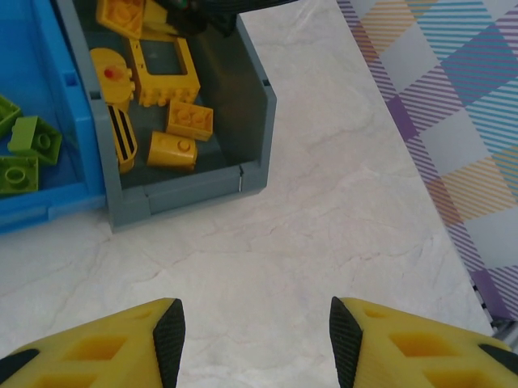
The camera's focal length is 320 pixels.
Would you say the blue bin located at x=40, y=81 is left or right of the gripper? left
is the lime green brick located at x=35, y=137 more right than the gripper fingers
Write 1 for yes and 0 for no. 0
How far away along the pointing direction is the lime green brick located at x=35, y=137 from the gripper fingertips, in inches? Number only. 7.7
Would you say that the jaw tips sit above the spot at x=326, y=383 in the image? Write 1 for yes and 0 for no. 1
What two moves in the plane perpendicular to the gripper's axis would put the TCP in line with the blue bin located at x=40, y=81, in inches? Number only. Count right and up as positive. (-8.3, 1.5)
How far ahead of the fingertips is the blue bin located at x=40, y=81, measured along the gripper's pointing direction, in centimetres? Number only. 26.3
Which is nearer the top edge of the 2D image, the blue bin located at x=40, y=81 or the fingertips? the blue bin located at x=40, y=81
